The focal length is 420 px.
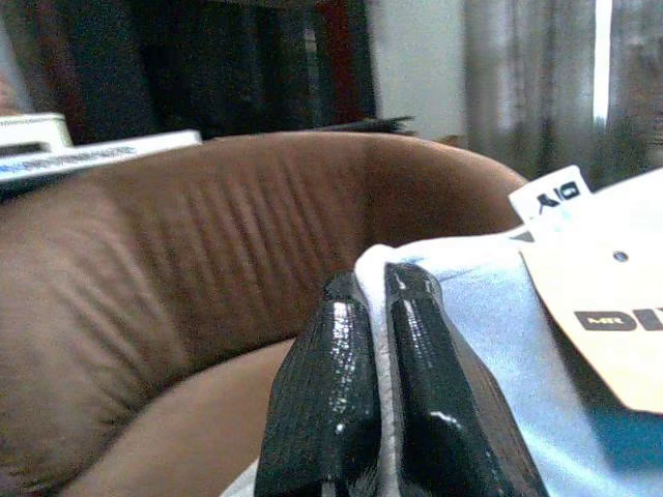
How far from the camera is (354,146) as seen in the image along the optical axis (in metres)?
0.783

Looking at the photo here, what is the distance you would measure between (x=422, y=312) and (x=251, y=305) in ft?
2.130

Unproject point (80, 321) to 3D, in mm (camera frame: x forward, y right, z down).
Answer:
(537, -323, 93)

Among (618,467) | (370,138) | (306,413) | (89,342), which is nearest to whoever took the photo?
(306,413)

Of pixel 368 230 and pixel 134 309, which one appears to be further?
pixel 368 230

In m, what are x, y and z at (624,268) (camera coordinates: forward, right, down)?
(0.124, 0.084, 0.006)

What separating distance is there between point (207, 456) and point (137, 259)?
31.6 centimetres

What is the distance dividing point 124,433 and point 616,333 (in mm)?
604

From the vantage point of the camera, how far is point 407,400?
2.47 inches

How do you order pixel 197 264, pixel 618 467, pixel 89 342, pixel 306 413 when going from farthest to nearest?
pixel 197 264
pixel 89 342
pixel 618 467
pixel 306 413

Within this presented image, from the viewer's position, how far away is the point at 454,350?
0.067 meters

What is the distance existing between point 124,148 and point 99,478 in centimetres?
88.3

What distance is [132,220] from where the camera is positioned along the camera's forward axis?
65.0cm

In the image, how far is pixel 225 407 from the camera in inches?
21.34

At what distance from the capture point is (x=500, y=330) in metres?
0.115

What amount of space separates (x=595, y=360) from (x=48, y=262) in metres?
0.606

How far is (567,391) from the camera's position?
0.349 ft

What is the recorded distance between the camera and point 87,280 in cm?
56.6

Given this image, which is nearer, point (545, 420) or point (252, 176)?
point (545, 420)

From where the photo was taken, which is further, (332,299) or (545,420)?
(545,420)

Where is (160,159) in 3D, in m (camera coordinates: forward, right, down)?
(0.729, -0.301, -0.152)

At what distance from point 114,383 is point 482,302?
57.3 cm

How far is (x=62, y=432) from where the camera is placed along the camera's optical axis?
0.474 meters
